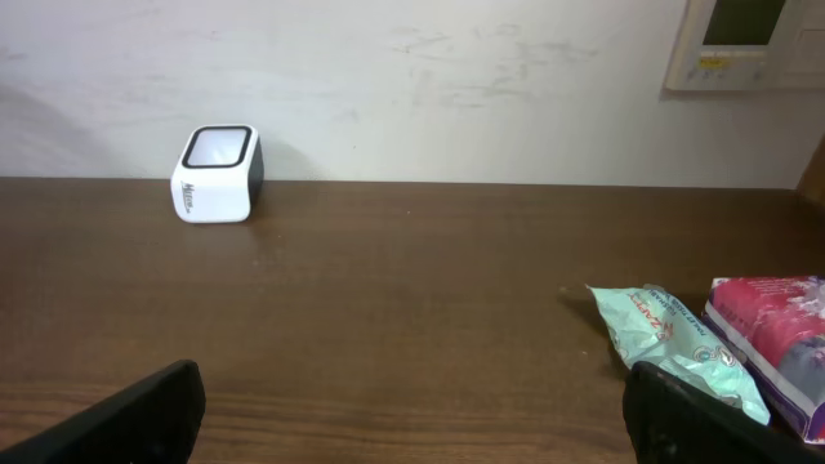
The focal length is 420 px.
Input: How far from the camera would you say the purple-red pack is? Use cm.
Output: about 29.7 cm
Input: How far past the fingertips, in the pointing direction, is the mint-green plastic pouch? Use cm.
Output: about 16.9 cm
